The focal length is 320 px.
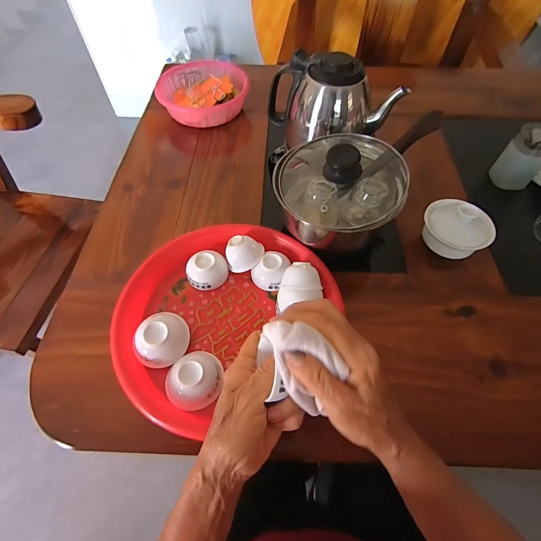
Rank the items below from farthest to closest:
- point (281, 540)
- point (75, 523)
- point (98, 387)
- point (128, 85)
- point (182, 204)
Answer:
1. point (128, 85)
2. point (75, 523)
3. point (182, 204)
4. point (281, 540)
5. point (98, 387)

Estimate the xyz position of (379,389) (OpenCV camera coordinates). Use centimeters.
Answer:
(7.8, 8.6, 22.9)

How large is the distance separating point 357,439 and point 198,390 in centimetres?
16.3

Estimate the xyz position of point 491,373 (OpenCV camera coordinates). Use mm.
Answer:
(245, 115, 353)

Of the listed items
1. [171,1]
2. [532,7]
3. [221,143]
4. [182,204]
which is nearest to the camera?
[182,204]

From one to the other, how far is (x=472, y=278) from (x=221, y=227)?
340 mm

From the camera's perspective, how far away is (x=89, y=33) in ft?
5.147

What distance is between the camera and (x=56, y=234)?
2.915 ft

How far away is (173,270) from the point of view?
0.414 metres

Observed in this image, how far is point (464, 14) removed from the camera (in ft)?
3.769

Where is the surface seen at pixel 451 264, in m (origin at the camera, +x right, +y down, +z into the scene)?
(0.243, -0.008, 0.428)

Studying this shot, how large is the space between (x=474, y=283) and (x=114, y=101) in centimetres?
203.8

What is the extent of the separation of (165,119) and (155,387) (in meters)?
0.494

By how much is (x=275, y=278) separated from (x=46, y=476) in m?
0.983

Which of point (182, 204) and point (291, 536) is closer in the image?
point (291, 536)

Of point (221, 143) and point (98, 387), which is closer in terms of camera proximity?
point (98, 387)

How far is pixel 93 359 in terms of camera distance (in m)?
0.350

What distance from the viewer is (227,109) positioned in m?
0.580

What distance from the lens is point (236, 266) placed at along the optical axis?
0.411m

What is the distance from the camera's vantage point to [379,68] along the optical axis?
121.0 centimetres

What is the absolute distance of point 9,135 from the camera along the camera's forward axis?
1517mm

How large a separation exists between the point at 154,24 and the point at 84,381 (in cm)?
193.0

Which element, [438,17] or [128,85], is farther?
[128,85]
